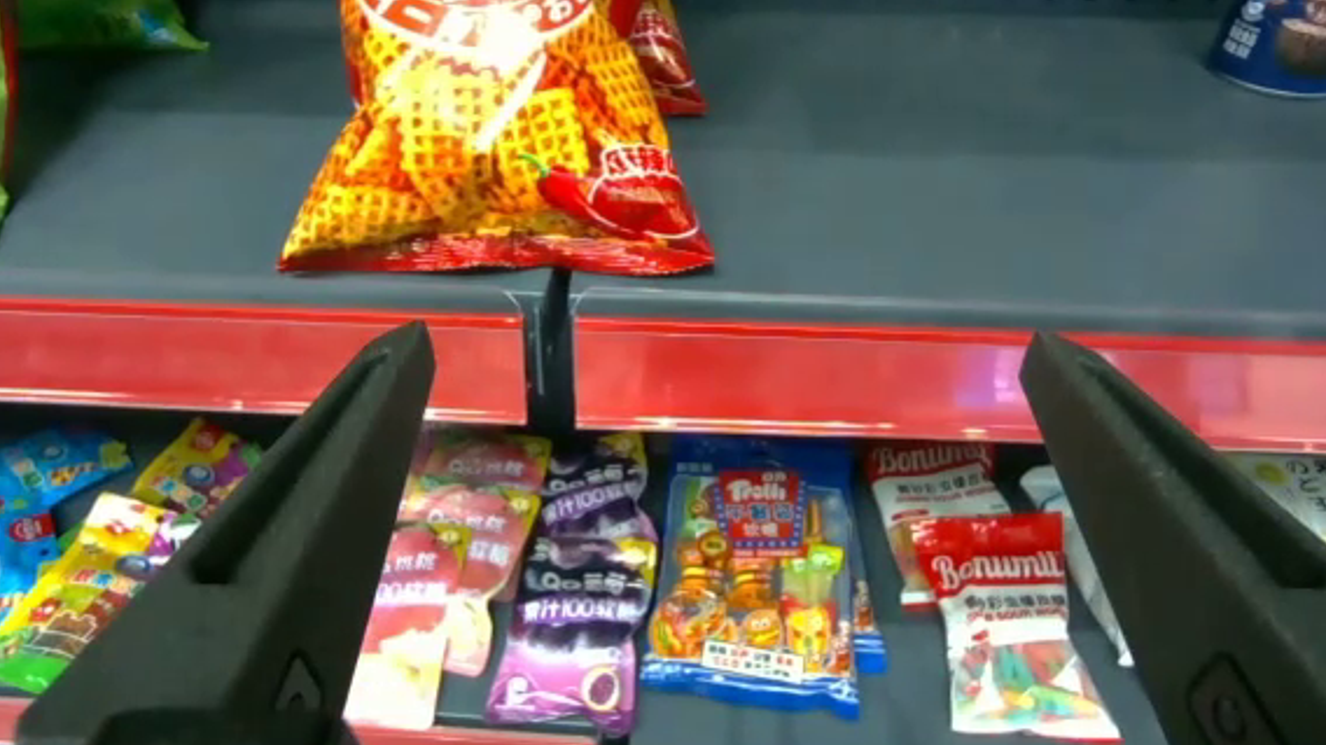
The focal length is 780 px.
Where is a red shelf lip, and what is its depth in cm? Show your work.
Position in the image: (155, 353)
Opposite edges: (226, 409), (229, 304)
Size in the image = sqrt((229 - 226)^2 + (409 - 304)^2) = 105 px
Real size: about 3.9 cm
Depth = focal length * real size / size in the image = 780 * 3.9 / 105 = 29.0 cm
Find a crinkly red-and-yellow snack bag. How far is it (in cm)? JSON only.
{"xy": [498, 164], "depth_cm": 24.9}
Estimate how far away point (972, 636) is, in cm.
58.3
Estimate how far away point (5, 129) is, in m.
0.32
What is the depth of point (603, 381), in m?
0.27
